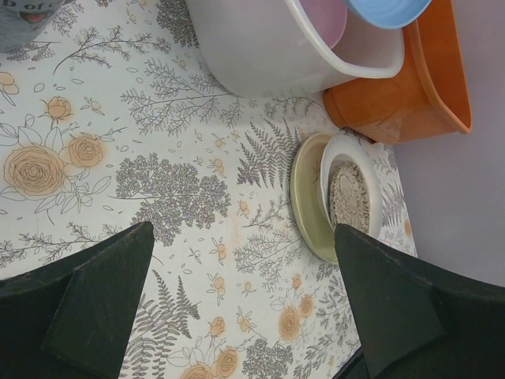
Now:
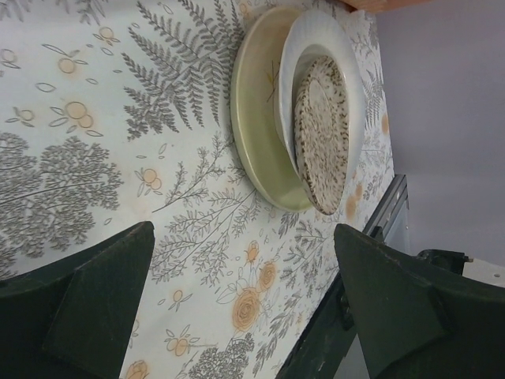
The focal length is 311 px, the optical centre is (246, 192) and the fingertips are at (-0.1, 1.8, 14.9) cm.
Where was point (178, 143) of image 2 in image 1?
[260, 193]
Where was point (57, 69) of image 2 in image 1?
[214, 144]
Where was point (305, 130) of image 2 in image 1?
[336, 200]
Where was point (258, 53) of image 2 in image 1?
[308, 155]
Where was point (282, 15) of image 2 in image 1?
[323, 137]
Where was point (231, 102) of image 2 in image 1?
[291, 178]
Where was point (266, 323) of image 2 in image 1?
[303, 346]
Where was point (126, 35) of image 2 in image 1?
[243, 135]
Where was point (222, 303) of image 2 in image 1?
[273, 308]
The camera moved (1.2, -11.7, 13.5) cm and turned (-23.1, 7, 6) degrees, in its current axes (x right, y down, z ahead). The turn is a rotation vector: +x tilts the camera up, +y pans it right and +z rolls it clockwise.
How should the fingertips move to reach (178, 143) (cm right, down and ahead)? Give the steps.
Match in image 1: (260, 193)
Lens distortion: small
With the camera's turn undone = (260, 193) rotated by (23.1, -7, -6) degrees = (214, 61)
Parallax in y = 61 - 143 = -82 px
Pixels from centre = 61 - 192 = -131 px
Depth = (focal length · move down - pixels from centre · move ahead) / parallax = (311 · (-11.7) - (-131) · 13.5) / (-82) = (-3638.7 - (-1768.5)) / (-82) = -1870.2 / (-82) = 22.8 cm
Right of the camera = (x - centre x) · depth / focal length = (178 - 246) · 22.8 / 311 = -5.0 cm
Down from the camera = (y - centre y) · depth / focal length = (143 - 192) · 22.8 / 311 = -3.6 cm
From the fingertips = (right, down, depth) - fingertips = (-5.0, -3.6, 22.8) - (-0.1, 1.8, 14.9) = (-4.9, -5.4, 7.9) cm
Would closing now pinch that exact spot? no
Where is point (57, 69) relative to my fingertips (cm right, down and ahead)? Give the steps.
Match in image 1: (214, 144)
Lens distortion: small
With the camera's turn undone = (214, 144) rotated by (23.1, -7, -6) degrees = (153, 3)
Parallax in x = 153 - 57 = 96 px
Pixels from centre = 153 - 246 = -93 px
Depth = (focal length · move right - pixels from centre · move ahead) / parallax = (311 · 1.2 - (-93) · 13.5) / 96 = (373.2 - (-1255.5)) / 96 = 1628.7 / 96 = 17.0 cm
Right of the camera ≈ -10.5 cm
Down from the camera ≈ -6.8 cm
From the fingertips = (right, down, depth) - fingertips = (-10.5, -6.8, 17.0) - (-0.1, 1.8, 14.9) = (-10.4, -8.6, 2.1) cm
Would closing now pinch that exact spot? no
